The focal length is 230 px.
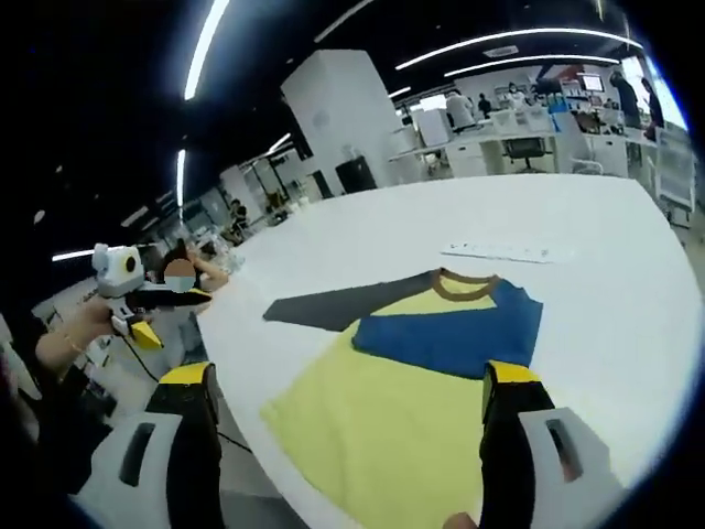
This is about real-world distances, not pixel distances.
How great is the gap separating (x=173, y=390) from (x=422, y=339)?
0.350 meters

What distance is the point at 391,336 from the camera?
1.257 feet

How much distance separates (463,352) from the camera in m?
0.293

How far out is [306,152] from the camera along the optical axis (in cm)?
345.2

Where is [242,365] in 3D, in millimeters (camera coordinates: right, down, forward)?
(-250, 238, 475)

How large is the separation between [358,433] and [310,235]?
948mm

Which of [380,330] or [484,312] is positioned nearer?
[484,312]

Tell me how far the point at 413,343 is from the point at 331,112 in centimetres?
325.5

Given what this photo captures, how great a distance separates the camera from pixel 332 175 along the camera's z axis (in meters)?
3.371

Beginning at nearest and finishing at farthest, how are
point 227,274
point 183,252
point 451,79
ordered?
point 183,252 < point 227,274 < point 451,79

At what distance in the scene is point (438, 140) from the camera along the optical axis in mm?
2088

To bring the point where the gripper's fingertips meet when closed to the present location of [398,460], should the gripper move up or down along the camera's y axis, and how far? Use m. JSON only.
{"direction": "down", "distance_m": 0.178}

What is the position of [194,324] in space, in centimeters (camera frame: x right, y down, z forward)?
(-72.5, 28.1, 89.7)

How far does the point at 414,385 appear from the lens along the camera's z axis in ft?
0.941

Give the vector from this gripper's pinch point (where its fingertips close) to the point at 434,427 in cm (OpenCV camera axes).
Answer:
(9.4, 14.4, 9.3)

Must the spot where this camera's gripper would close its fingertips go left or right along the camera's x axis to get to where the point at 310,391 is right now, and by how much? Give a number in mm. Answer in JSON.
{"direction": "left", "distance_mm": 76}

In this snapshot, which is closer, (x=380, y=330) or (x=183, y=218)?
(x=380, y=330)

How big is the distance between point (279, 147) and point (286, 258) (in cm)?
477.1

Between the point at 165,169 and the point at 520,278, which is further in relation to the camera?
the point at 165,169

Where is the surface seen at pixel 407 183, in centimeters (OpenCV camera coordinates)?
(79.8, -111.4, 299.9)

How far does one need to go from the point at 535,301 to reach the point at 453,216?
1.402 ft

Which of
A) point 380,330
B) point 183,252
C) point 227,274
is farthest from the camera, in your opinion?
point 227,274

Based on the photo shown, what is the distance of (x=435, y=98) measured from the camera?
12.471 ft

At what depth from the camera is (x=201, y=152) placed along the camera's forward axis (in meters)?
3.701

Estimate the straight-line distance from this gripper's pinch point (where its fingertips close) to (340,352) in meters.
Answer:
0.290

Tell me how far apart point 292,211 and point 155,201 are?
190.34 inches

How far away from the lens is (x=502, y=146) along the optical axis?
223.9cm
